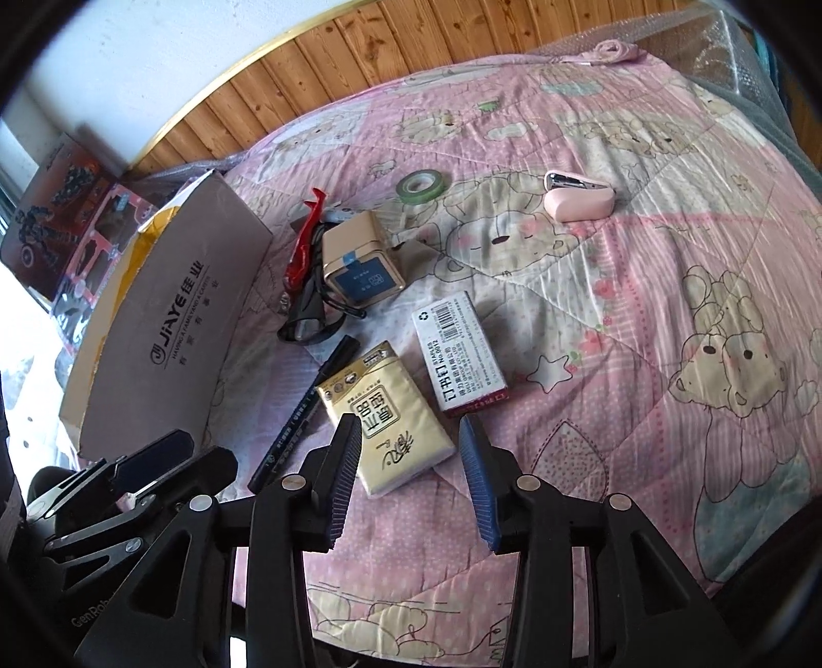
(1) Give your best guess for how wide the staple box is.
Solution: Maybe 4 cm.
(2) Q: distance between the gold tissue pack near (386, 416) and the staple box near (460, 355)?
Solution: It's about 5 cm.
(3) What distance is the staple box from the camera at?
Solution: 18 cm, roughly.
